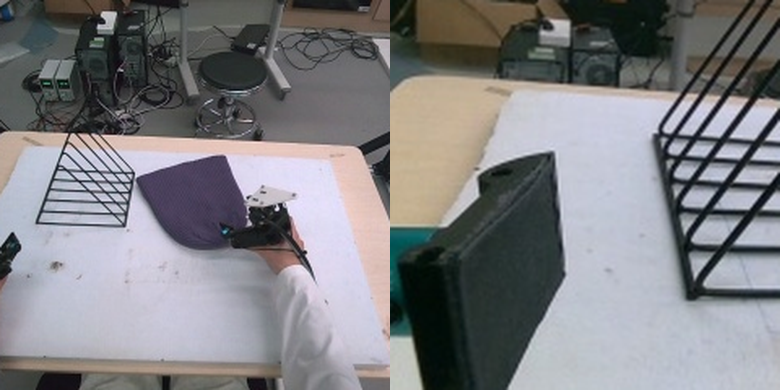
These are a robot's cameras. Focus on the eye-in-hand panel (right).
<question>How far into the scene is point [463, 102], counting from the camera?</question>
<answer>About 17.5 in.</answer>
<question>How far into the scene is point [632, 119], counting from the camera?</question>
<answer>About 15.2 in.</answer>
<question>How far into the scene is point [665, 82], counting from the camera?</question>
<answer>About 96.7 in.</answer>
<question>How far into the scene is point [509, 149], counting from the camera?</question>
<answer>About 13.4 in.</answer>
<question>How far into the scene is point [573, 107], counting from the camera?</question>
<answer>About 15.9 in.</answer>
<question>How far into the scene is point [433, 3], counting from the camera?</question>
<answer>About 93.2 in.</answer>
